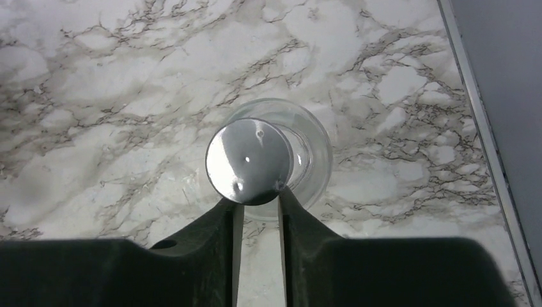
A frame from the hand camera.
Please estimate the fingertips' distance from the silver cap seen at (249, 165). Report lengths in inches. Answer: 1.4
